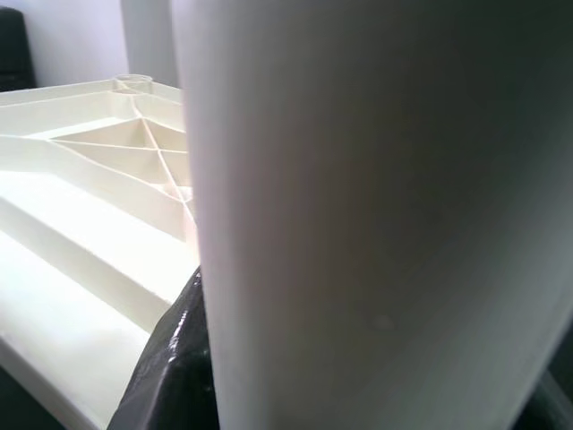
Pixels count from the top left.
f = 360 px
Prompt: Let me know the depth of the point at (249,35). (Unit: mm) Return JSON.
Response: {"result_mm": 63}

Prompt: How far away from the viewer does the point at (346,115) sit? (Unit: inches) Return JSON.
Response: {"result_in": 2.5}

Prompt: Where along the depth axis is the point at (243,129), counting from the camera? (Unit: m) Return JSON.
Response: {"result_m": 0.069}

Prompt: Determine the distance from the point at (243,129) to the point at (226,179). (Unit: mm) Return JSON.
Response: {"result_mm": 11}

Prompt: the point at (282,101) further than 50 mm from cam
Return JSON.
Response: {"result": true}

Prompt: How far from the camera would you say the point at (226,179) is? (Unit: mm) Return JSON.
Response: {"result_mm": 74}

